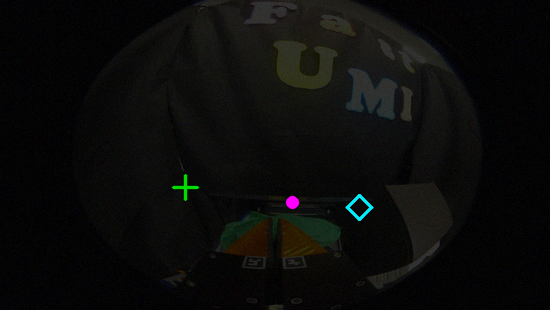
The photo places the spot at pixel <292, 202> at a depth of 27.0 cm.
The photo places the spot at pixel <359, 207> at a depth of 28.4 cm.
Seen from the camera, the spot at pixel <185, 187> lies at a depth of 61.5 cm.
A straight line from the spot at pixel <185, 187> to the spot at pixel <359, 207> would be 76.0 cm long.
